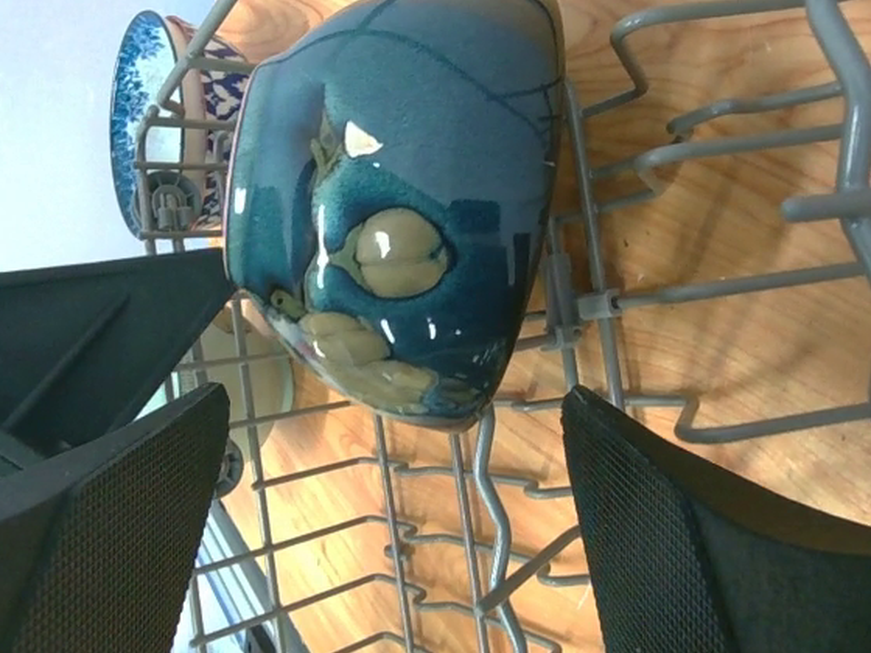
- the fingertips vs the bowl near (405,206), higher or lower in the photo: lower
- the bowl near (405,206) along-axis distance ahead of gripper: 19 mm
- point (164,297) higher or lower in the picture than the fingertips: higher
